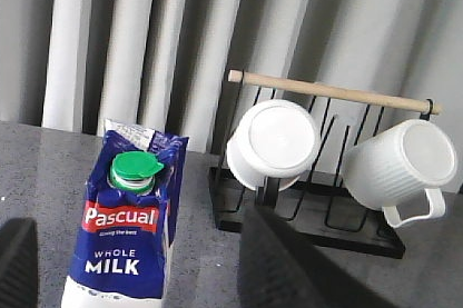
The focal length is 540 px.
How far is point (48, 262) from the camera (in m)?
0.55
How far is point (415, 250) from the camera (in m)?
0.68
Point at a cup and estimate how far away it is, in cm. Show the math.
Location: (409, 161)
Opposite edges: (357, 200), (454, 152)
Apparent span = √((454 - 357)² + (200 - 152)²) = 108 px
True span ≈ 11.6 cm
Depth = focal length · true span / apparent span = 540 · 11.6 / 108 = 58.0 cm
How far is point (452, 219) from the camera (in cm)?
76.6
